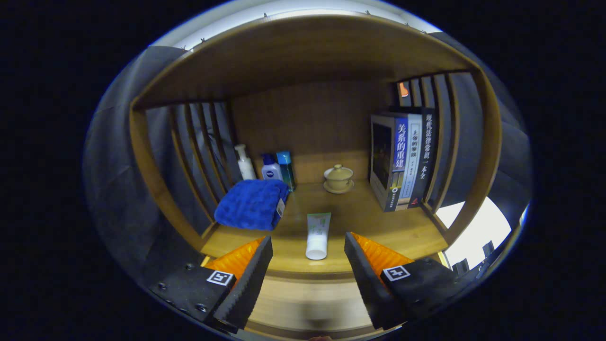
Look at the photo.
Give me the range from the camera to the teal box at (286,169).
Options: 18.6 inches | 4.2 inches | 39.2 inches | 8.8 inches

18.6 inches

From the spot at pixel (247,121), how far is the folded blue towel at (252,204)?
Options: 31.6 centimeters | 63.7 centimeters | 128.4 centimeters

31.6 centimeters

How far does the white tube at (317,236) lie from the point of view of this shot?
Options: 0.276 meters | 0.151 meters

0.276 meters

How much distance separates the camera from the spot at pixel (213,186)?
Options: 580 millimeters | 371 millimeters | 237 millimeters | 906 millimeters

371 millimeters

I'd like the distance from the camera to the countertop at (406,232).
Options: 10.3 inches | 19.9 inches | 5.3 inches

10.3 inches

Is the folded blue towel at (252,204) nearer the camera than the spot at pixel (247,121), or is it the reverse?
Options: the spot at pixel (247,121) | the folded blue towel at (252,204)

the folded blue towel at (252,204)

